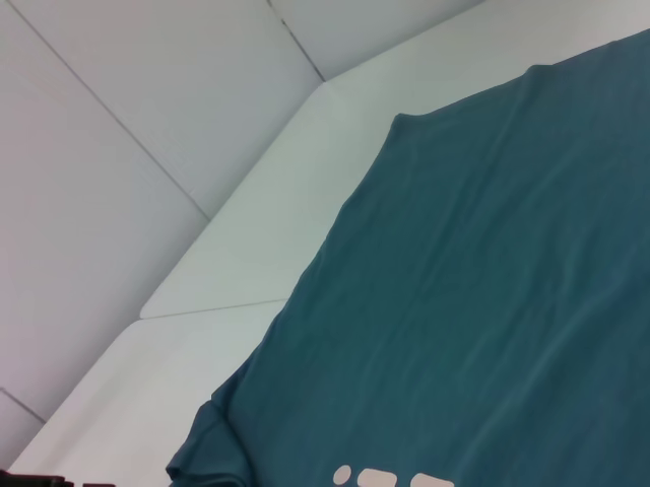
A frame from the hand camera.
Please report the distance between the lens and the point at (383, 232).
Answer:
58.5cm
does the point at (464, 199) sit further than 30cm away from the lens
Answer:
yes
Estimate how far from the lens the point at (457, 426) is.
Answer:
35.6cm
What distance is the point at (483, 156) from the camera at?
Answer:
57.2cm
What's the camera's distance to the point at (259, 431)?
Answer:
46.9cm
